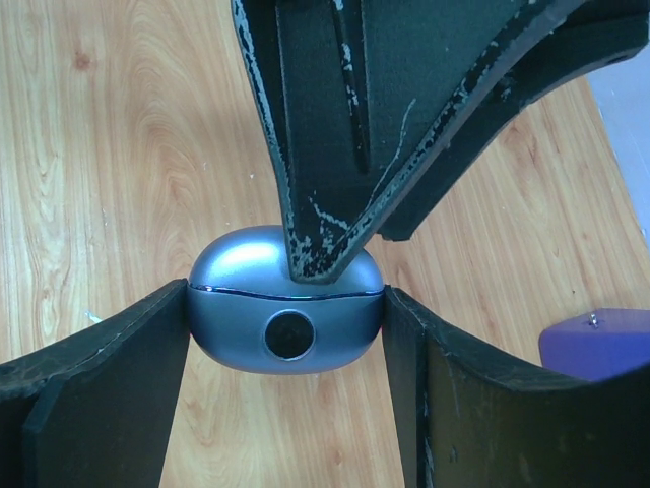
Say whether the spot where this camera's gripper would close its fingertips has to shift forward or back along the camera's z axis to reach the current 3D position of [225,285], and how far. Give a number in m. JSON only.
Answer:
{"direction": "back", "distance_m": 0.024}

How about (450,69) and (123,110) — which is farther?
(123,110)

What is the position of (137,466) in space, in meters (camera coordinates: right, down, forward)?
(-0.043, 0.051, 0.098)

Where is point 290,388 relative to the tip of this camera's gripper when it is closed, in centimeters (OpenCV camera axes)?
(-1.3, 9.5, 19.0)

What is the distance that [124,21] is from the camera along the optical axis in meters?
0.358

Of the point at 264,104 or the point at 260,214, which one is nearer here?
the point at 264,104

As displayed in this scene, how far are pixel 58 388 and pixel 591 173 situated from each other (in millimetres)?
599

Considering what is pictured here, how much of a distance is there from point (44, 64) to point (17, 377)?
348 mm

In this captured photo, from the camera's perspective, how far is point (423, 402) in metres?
0.096

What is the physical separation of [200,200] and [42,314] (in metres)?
0.138

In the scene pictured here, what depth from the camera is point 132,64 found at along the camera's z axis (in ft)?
1.155

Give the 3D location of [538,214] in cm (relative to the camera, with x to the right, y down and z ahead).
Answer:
(23.2, -3.3, 48.4)

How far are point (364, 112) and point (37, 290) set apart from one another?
0.286m

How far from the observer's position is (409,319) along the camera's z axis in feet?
0.356

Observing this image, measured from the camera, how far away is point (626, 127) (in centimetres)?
54.4

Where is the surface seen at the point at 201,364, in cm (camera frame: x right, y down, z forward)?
(-9.2, 8.9, 31.8)

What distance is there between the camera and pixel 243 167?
1.206 ft

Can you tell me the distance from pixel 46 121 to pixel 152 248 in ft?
0.411

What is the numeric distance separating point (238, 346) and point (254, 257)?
0.027 meters

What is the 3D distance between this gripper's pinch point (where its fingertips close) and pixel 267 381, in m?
0.207

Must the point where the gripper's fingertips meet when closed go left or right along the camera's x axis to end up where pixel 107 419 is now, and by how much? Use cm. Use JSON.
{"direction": "left", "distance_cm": 2.9}

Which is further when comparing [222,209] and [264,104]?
[222,209]

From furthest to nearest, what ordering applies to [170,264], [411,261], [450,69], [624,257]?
[624,257]
[411,261]
[170,264]
[450,69]

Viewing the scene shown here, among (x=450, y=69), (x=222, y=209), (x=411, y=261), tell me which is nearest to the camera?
(x=450, y=69)

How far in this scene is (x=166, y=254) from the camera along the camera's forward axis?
32.7cm

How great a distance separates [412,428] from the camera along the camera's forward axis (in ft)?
0.342

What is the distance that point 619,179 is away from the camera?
1.802ft
